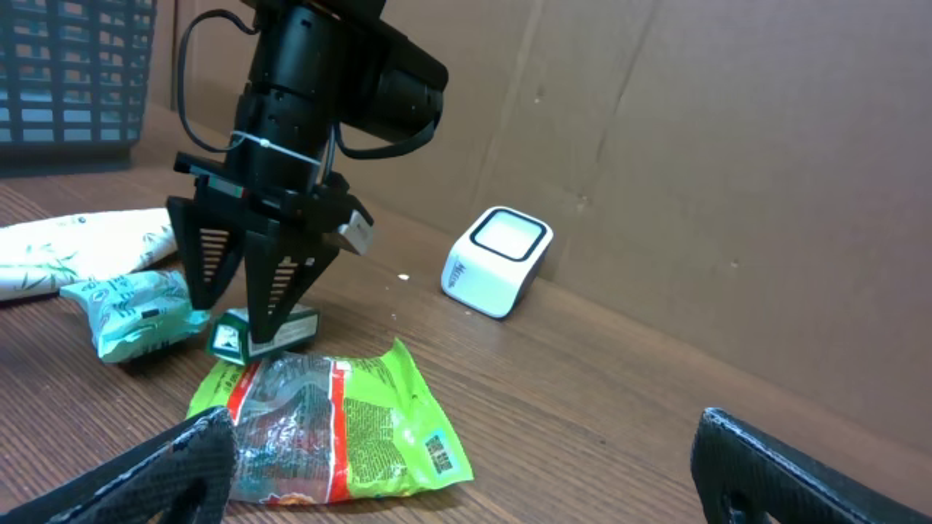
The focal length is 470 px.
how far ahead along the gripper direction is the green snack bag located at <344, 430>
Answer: about 14.8 cm
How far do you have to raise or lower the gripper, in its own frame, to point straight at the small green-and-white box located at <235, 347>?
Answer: down: 10.8 cm
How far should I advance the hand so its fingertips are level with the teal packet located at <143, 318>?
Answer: about 19.1 cm
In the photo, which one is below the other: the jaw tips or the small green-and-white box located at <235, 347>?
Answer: the jaw tips
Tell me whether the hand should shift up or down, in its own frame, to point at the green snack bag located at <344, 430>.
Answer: down
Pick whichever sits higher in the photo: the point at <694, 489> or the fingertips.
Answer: the fingertips
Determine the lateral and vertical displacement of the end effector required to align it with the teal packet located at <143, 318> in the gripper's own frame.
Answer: left: 21.1 cm and down: 9.1 cm
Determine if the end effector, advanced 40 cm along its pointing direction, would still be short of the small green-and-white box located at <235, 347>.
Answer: nope
